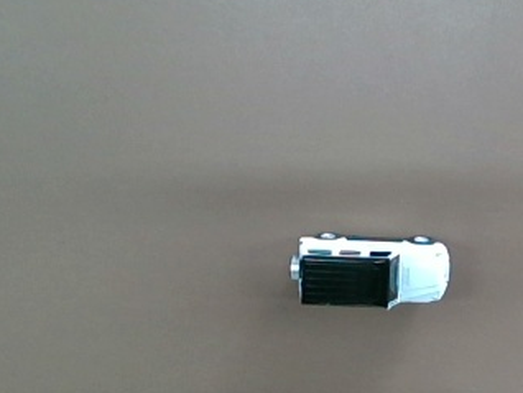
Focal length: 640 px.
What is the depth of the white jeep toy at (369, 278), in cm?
53.5
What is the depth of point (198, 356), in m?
0.581
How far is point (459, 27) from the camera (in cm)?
51.7
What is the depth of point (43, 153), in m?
0.547
